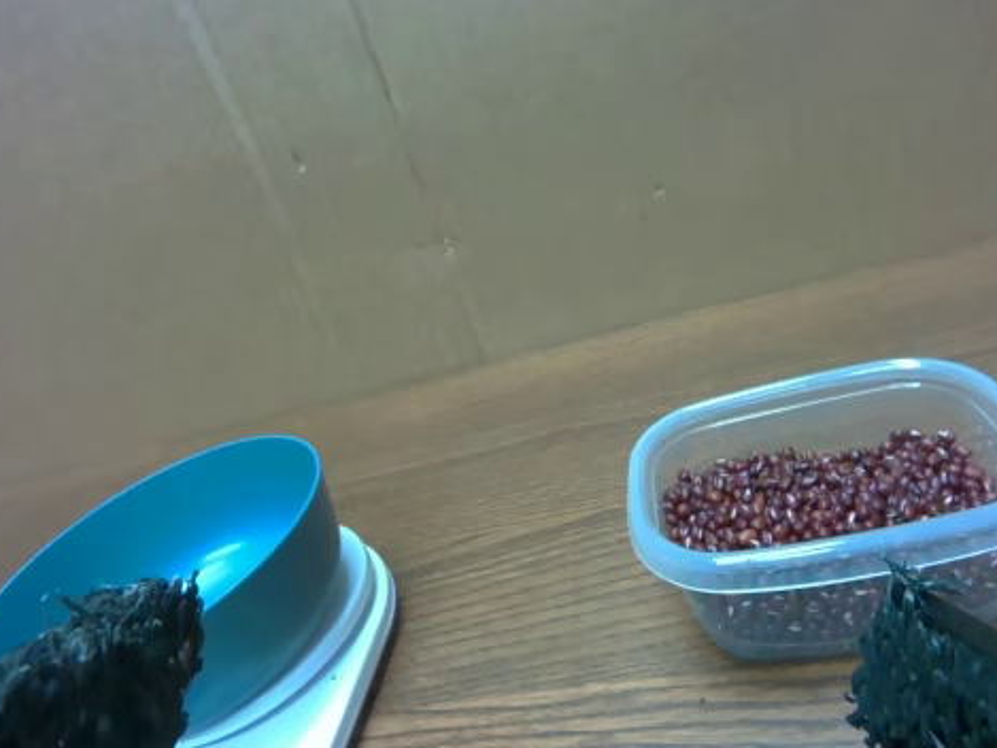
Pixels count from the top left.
To be horizontally centred in the photo, the white scale near x=302, y=712 would need to move right.
Sliding the white scale near x=302, y=712 over to the round blue bowl near x=228, y=521 would move it in the image in this vertical direction: up.
Best lateral move for the gripper to line up with the round blue bowl near x=228, y=521: left.
